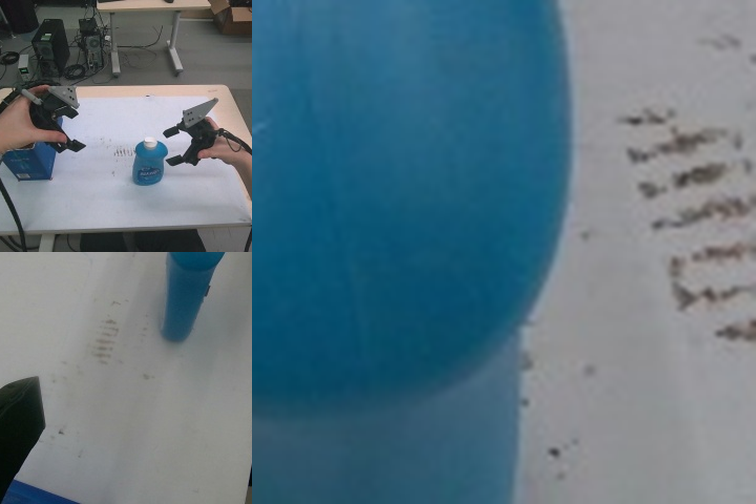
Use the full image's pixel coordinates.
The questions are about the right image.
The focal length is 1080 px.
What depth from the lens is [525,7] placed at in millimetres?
93

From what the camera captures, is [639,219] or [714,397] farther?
[639,219]

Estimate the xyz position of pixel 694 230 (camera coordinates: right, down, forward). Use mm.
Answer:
(45, -6, 278)

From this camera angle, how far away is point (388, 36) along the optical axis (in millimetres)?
84

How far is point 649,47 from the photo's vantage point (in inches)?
12.32

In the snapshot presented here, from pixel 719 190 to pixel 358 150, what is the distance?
210 mm

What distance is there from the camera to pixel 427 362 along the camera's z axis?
0.308 ft

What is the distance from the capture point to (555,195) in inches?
3.86

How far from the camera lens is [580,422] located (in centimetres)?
24.7

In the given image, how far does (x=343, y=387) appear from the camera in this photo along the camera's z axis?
92 millimetres

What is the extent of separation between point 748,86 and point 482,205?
0.23 metres

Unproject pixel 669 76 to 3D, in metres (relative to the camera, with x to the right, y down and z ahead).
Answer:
(0.044, -0.048, 0.307)

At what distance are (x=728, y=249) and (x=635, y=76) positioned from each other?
59 mm

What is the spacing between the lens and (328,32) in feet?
0.27
